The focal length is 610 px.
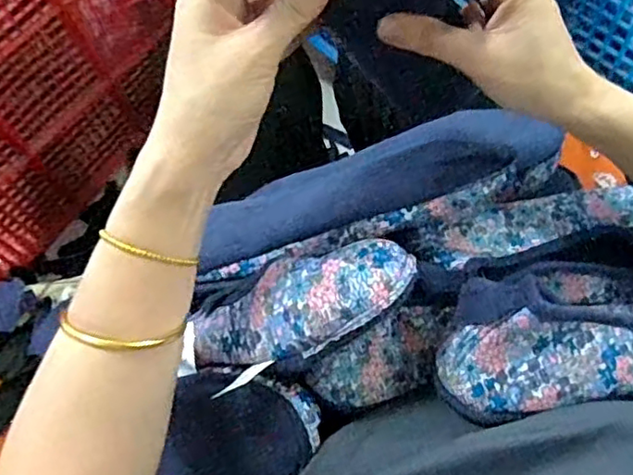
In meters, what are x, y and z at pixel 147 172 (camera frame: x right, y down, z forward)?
(-0.079, -0.031, 0.311)

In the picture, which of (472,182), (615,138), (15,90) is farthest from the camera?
(15,90)

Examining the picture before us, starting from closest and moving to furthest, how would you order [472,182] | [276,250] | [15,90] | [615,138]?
[615,138]
[472,182]
[276,250]
[15,90]

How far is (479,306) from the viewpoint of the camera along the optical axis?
13.16 inches

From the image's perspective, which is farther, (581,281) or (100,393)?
(581,281)

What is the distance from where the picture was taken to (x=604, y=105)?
309 mm

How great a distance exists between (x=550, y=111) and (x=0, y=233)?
2.894 feet

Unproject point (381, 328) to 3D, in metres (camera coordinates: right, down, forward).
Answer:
(0.042, 0.057, 0.381)

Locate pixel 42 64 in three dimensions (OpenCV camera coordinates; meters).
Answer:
(-0.362, -0.234, 0.892)

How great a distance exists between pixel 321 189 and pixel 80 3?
62.5cm

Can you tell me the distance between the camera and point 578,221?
414mm

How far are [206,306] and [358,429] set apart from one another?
5.02 inches

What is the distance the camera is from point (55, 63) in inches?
35.67

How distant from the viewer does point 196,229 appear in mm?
334

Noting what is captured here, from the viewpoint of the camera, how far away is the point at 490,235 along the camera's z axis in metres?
0.41

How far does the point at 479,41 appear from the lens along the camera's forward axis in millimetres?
311

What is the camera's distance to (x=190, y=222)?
32.8 cm

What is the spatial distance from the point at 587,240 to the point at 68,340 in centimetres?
32.8

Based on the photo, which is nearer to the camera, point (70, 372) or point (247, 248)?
point (70, 372)

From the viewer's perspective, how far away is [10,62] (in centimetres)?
85.1

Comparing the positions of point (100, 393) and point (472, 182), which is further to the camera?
point (472, 182)

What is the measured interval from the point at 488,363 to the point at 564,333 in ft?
0.17

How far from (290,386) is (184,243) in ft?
0.36
